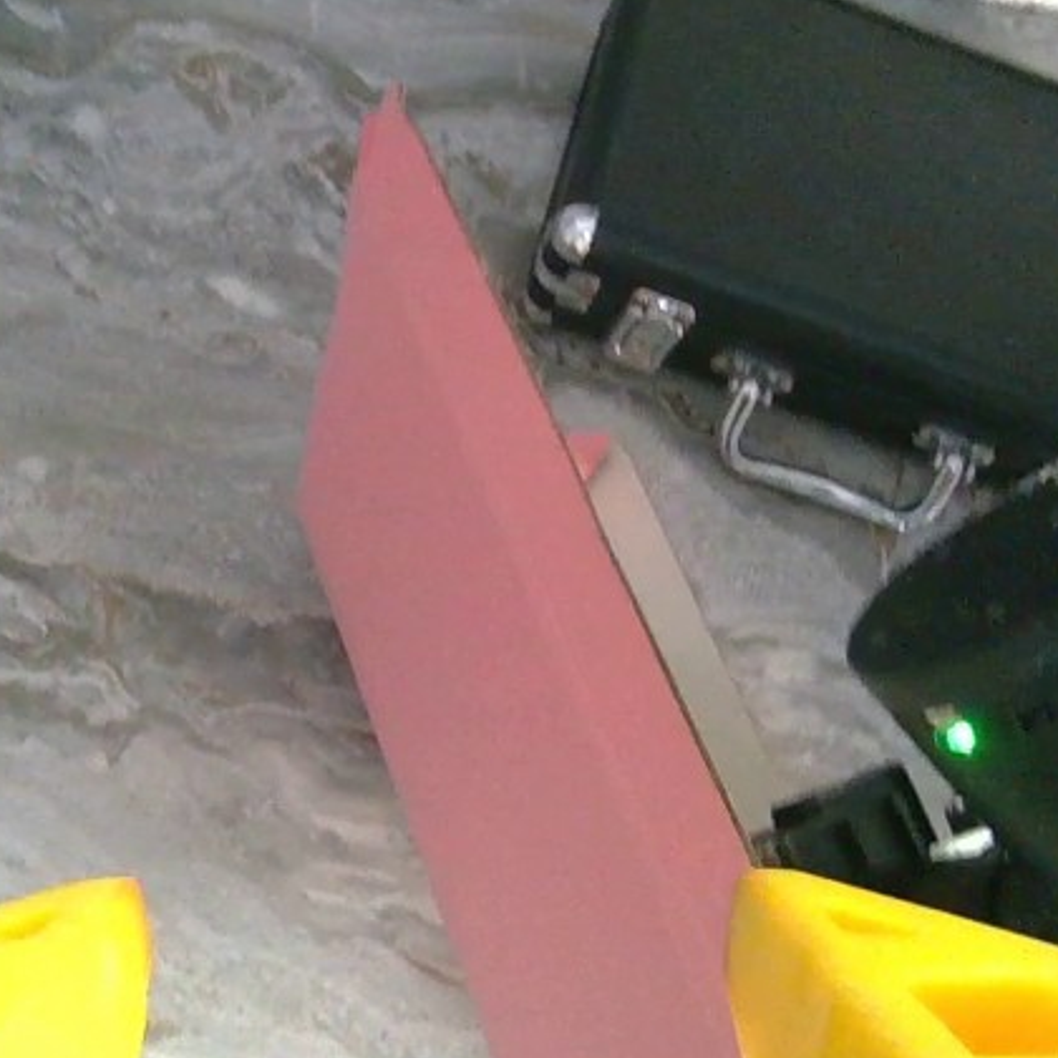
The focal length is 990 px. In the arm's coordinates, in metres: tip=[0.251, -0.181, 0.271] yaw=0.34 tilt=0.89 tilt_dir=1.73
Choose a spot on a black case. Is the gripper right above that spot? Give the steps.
Black case: at (824, 205)
Going straight down, the gripper lands at: (262, 983)
Gap right in the image: about 0.207 m
Gap up in the image: about 0.299 m
Image right, in the arm's axes = (cos(yaw), sin(yaw)) = (cos(0.34), sin(0.34)) = (0.943, 0.333)
Image up, in the arm's axes = (-sin(yaw), cos(yaw)) = (-0.333, 0.943)
Move = gap right * image right + gap up * image up = 0.207 * (0.943, 0.333) + 0.299 * (-0.333, 0.943) = (0.096, 0.351) m
Target = tip + move = (0.251, -0.181) + (0.096, 0.351) = (0.347, 0.170) m
Length of the move = sqrt(0.096^2 + 0.351^2) = 0.364 m
Lined up (within 0.02 m)? 0.364 >= 0.02, so no
